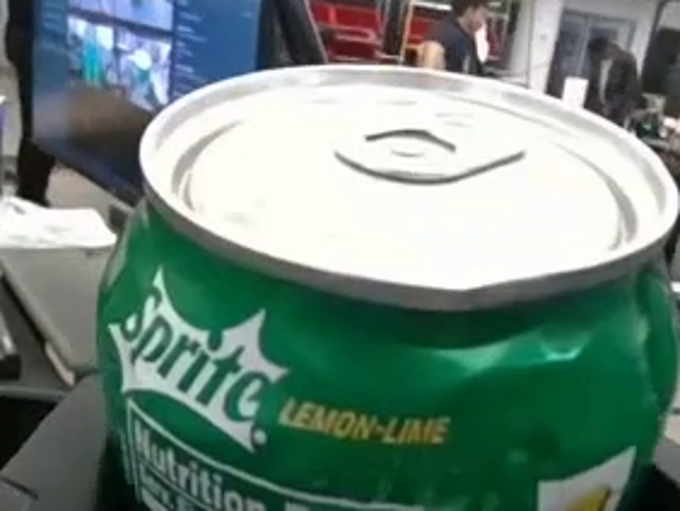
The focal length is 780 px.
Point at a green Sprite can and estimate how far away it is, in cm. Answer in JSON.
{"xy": [389, 309], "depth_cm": 6.3}
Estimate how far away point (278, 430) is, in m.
0.065
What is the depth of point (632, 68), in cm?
409.6
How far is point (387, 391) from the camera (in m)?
0.062
